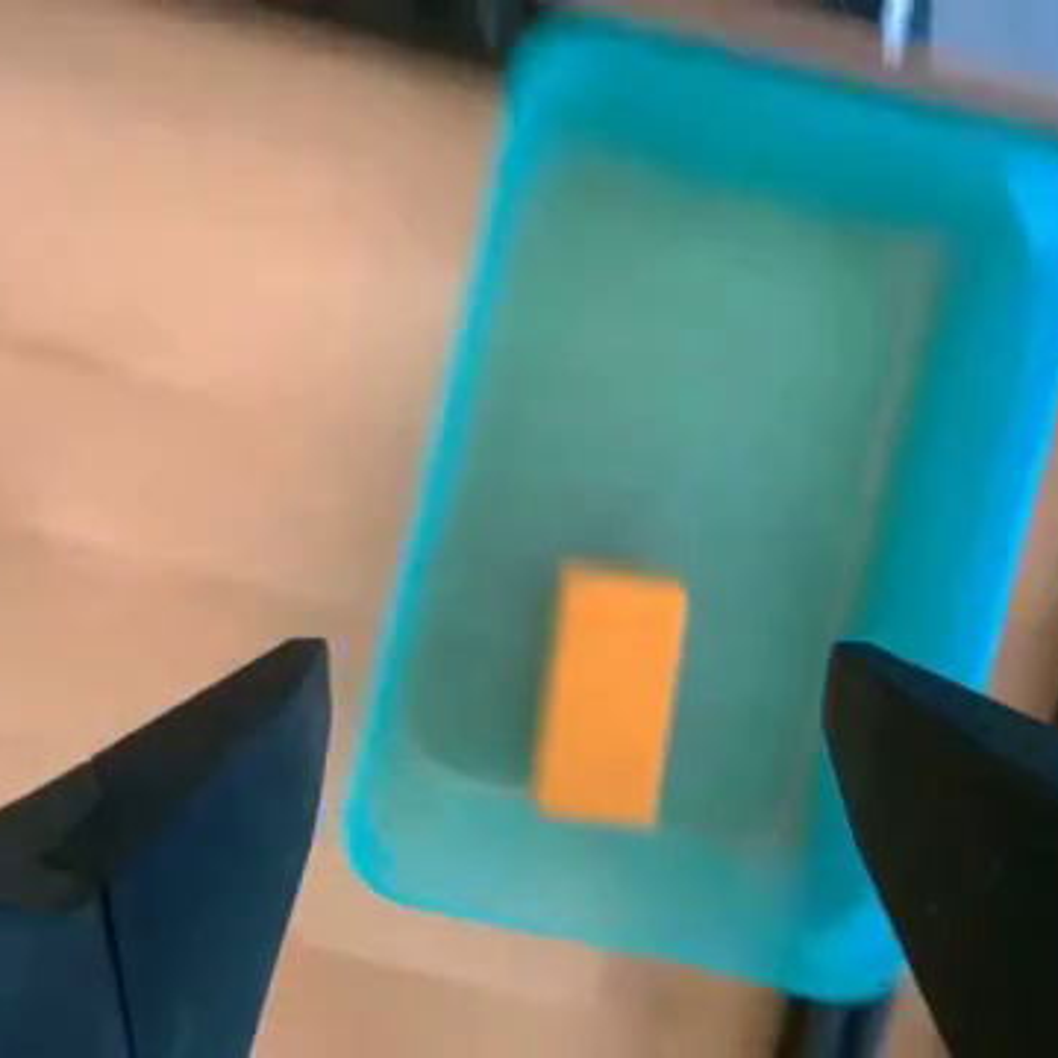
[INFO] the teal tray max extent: 23.4 cm
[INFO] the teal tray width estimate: 14.8 cm
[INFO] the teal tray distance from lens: 26.4 cm
